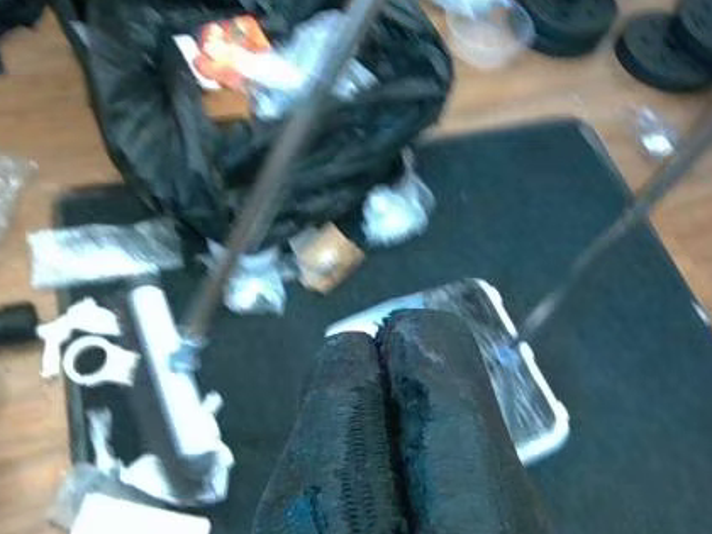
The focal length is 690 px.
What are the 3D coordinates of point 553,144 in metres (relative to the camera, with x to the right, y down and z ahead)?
(0.337, -0.208, 1.166)

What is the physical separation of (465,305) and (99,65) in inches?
21.63

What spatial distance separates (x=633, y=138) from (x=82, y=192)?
927 mm

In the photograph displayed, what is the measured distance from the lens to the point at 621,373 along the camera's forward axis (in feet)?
3.235

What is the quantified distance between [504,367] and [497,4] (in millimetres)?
731

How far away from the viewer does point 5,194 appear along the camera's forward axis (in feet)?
3.063

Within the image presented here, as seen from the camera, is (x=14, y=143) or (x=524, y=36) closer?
(x=14, y=143)

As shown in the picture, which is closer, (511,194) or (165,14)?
(165,14)

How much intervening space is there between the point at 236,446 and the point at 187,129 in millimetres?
388

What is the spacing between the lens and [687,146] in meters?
0.598

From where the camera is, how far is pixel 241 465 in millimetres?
835

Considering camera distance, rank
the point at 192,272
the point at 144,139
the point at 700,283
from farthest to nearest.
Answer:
the point at 700,283
the point at 192,272
the point at 144,139

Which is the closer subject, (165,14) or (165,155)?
(165,155)

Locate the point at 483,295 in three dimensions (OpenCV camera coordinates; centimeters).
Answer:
(17.3, 3.8, 93.1)

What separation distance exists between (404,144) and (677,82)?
633mm

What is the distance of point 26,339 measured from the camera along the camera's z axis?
0.860 meters

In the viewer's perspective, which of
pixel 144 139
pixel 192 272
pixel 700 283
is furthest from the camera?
pixel 700 283

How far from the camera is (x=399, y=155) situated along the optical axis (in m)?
0.993

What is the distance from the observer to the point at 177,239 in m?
0.952

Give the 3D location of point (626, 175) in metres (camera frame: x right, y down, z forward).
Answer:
(0.461, -0.157, 1.171)

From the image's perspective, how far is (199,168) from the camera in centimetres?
80.3

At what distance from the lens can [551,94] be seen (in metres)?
1.234

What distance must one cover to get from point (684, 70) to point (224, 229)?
0.942m
